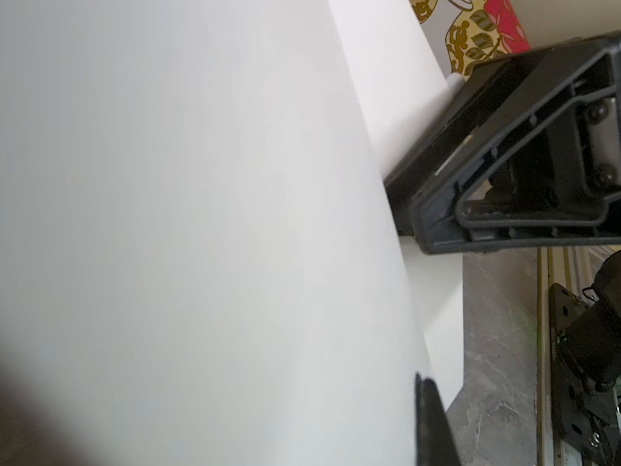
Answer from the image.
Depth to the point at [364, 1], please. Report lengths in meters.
0.087 m.

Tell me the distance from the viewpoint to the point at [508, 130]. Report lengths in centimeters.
10.6 cm.

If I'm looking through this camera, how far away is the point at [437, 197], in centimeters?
10.9 cm.

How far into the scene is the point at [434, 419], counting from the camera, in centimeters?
7.5 cm.

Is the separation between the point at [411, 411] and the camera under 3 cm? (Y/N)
N.

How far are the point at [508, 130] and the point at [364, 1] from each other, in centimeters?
5.4 cm.

